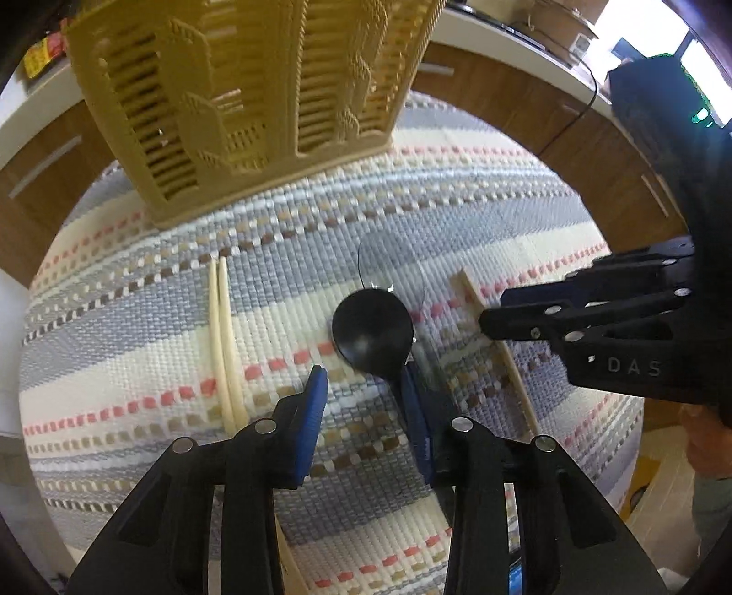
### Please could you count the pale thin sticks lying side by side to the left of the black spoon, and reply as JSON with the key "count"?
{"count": 2}

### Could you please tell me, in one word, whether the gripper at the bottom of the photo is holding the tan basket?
No

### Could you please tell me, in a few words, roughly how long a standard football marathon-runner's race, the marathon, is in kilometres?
About 42 kilometres

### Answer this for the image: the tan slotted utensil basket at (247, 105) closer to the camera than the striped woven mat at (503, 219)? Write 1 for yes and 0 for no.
1

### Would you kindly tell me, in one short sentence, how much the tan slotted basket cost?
I'm sorry, but I can't tell the basket's price from a photo.

